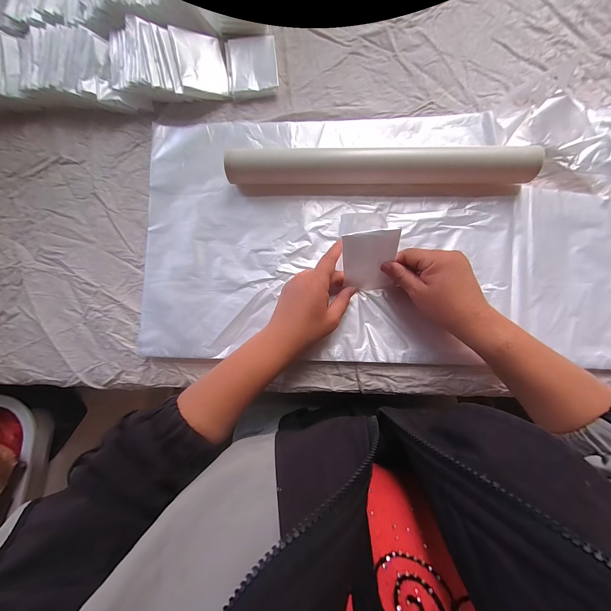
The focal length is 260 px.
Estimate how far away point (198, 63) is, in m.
0.36
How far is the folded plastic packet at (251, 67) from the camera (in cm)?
36.8
